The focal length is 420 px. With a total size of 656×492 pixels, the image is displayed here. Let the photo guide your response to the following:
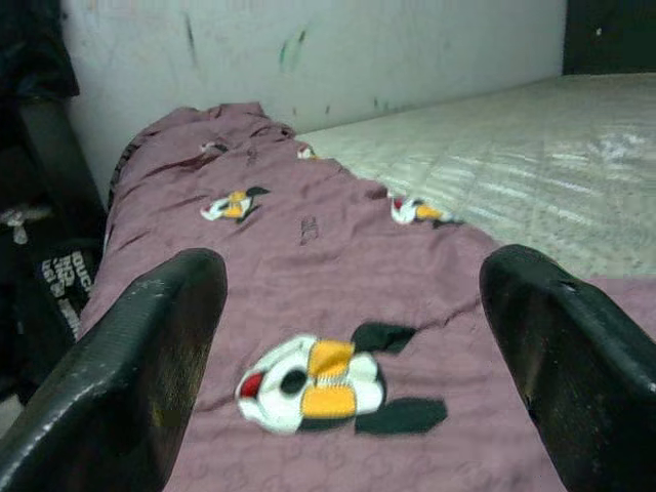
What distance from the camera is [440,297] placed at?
0.351m

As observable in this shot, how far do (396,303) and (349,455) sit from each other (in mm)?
151

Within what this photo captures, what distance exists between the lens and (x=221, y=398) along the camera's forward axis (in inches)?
11.34

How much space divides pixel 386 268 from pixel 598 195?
35.2 centimetres

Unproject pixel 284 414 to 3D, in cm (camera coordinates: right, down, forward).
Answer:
(-3.1, 11.0, 27.3)

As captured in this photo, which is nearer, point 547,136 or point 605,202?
point 605,202

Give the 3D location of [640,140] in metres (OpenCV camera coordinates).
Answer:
(0.558, -0.191, 0.748)

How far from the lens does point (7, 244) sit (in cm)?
93.5

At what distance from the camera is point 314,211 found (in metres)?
0.624

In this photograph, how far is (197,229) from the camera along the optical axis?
0.665 m

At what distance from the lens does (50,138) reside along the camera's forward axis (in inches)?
39.04

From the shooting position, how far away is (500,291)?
0.303ft

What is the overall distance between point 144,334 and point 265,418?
231 millimetres

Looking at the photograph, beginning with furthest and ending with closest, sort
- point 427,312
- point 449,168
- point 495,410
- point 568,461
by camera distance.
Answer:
point 449,168
point 427,312
point 495,410
point 568,461

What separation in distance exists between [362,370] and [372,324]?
0.052 meters

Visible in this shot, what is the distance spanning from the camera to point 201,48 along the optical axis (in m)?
1.268

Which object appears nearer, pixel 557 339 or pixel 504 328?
pixel 557 339

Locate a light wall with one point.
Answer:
(309,51)
